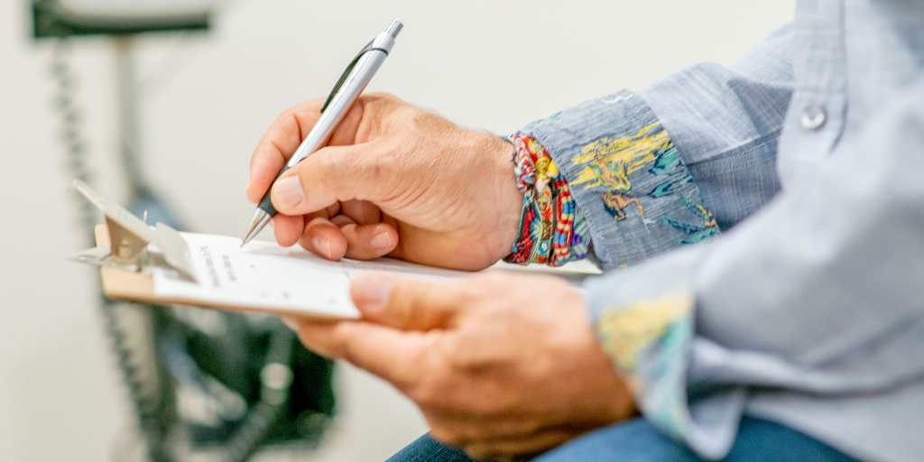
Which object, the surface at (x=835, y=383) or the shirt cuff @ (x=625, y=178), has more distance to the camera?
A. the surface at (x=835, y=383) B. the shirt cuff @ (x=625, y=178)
B. the shirt cuff @ (x=625, y=178)
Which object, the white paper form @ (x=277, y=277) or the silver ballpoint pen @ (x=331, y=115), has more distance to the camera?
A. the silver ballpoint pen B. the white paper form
A. the silver ballpoint pen
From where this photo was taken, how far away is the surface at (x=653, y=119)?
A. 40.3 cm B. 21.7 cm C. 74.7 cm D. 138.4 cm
A. 40.3 cm
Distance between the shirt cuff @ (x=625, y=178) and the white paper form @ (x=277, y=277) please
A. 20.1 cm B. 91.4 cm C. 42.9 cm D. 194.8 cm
A. 20.1 cm
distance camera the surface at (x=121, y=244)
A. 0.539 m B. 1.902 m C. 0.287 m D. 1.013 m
C. 0.287 m
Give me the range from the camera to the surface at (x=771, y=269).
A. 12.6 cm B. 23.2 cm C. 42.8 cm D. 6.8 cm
B. 23.2 cm
